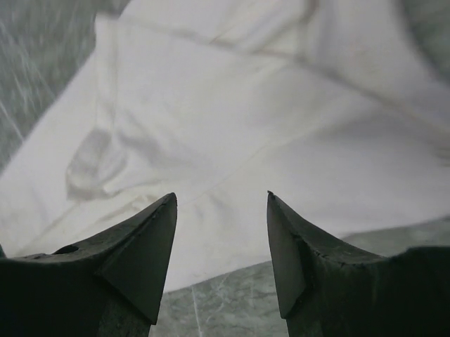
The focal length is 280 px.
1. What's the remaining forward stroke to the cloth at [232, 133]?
8.6 centimetres
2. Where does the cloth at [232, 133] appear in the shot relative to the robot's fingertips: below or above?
above
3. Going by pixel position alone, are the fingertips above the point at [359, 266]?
yes
